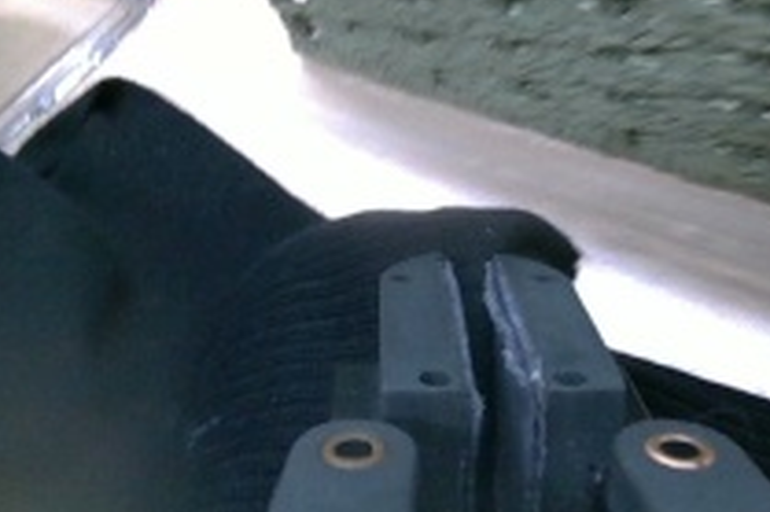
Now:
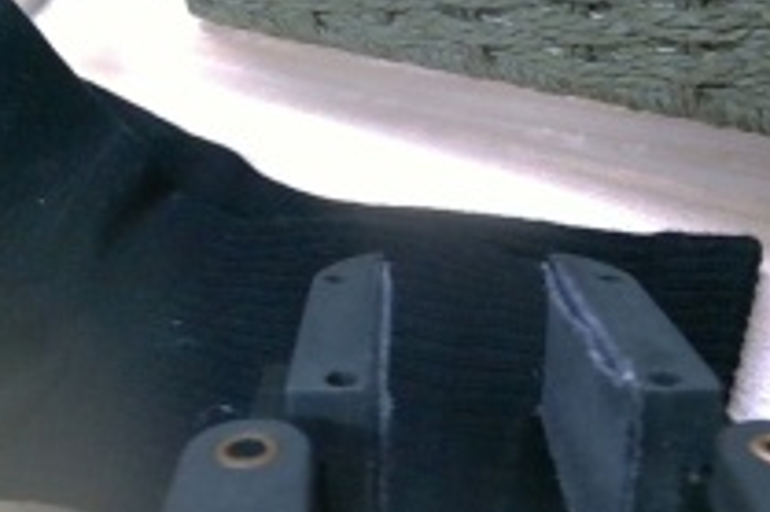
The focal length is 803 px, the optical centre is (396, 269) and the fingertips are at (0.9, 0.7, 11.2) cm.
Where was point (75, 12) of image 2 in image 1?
[165, 39]
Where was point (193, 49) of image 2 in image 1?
[297, 91]
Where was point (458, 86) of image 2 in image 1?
[581, 163]
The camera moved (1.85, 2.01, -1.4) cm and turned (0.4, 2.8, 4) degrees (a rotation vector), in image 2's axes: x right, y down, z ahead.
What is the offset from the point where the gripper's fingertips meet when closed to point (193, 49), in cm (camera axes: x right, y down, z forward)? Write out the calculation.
In image 1: (297, 91)
Lens distortion: small
Without the rotation = (297, 91) rotated by (-0.4, -2.8, -4) degrees = (245, 104)
Shift in y = 104 − 49 = 55 px
Pixels from centre = 104 − 269 = -165 px
Depth = (focal length × move down − pixels from centre × move ahead) / shift = (803 × 2.01 − (-165) × (-1.4)) / 55 = (1614.03 − 231) / 55 = 1383.03 / 55 = 25.1 cm
Right of the camera = (x − centre x) × depth / focal length = (193 − 396) × 25.1 / 803 = -6.3 cm
Down from the camera = (y − centre y) × depth / focal length = (49 − 269) × 25.1 / 803 = -6.9 cm
From the fingertips = (right, down, depth) − fingertips = (-6.3, -6.9, 25.1) − (0.9, 0.7, 11.2) = (-7.2, -7.6, 13.9) cm
Would closing now pinch that exact spot? no
